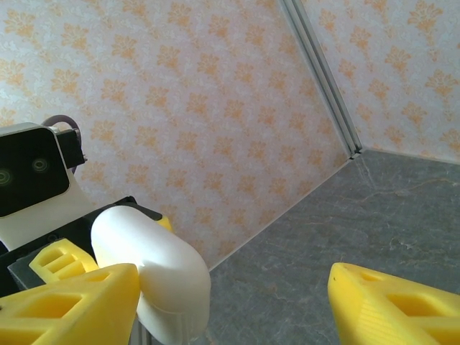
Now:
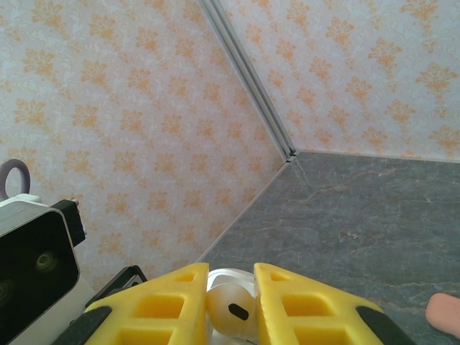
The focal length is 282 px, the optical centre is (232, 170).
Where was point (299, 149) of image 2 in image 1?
[366, 146]
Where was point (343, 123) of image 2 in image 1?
[418, 123]
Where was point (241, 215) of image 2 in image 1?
[292, 207]
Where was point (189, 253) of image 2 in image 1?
[237, 235]
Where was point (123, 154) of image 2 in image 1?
[187, 134]
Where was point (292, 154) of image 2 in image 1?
[357, 151]
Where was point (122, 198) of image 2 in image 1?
[181, 174]
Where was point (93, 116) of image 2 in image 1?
[164, 97]
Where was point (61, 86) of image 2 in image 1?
[139, 69]
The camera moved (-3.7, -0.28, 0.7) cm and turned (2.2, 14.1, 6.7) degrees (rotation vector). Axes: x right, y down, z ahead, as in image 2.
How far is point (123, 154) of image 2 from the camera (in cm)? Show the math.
Same point in image 1: (187, 134)
Lens distortion: small
With the camera's turn undone = (187, 134) rotated by (-2.2, -14.1, -6.7) degrees = (108, 153)
Shift in x = 108 - 123 = -15 px
Pixels from centre = 108 - 232 = -124 px
Depth = (focal length * move right - pixels from centre * move ahead) / shift = (282 * (-3.7) - (-124) * 0.7) / (-15) = (-1043.4 - (-86.8)) / (-15) = -956.6 / (-15) = 63.8 cm
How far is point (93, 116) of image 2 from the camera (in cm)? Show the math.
Same point in image 1: (164, 97)
Lens distortion: small
With the camera's turn undone = (164, 97) rotated by (-2.2, -14.1, -6.7) degrees = (77, 115)
Shift in x = 77 - 93 = -16 px
Pixels from centre = 77 - 232 = -155 px
Depth = (focal length * move right - pixels from centre * move ahead) / shift = (282 * (-3.7) - (-155) * 0.7) / (-16) = (-1043.4 - (-108.5)) / (-16) = -934.9 / (-16) = 58.4 cm
